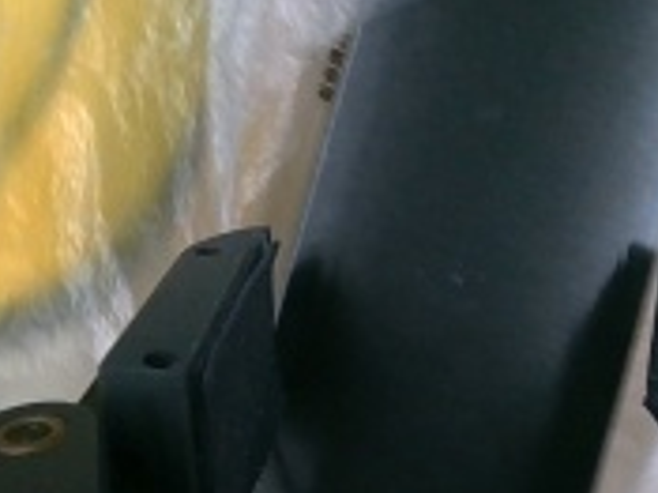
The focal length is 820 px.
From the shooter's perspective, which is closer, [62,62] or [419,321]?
[419,321]

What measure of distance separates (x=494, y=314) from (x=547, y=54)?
0.032 meters

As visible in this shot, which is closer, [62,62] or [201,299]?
[201,299]

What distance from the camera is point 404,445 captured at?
99 millimetres

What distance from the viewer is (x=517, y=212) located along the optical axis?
98 millimetres

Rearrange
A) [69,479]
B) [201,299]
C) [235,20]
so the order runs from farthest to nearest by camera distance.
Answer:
[235,20], [201,299], [69,479]

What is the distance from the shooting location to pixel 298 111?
146mm

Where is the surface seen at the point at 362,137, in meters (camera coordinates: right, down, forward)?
(0.005, -0.014, 0.107)

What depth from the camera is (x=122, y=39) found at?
154 millimetres

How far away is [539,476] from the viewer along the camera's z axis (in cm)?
9.5

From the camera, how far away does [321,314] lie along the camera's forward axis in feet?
0.342

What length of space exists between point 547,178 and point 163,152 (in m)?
0.080

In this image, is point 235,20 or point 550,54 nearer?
point 550,54

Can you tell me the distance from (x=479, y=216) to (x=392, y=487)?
0.035 m

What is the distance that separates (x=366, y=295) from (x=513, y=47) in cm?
3.6

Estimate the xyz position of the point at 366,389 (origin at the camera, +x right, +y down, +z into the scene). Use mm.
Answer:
(5, 18, 101)

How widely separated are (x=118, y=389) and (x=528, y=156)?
2.16 inches

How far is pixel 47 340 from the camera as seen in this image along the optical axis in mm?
155

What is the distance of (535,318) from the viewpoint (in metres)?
0.096

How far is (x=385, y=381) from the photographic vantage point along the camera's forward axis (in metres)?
0.100

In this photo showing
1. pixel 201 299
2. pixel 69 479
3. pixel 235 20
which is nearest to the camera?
pixel 69 479

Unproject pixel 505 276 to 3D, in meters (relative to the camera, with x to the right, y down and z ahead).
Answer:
(0.022, 0.004, 0.097)
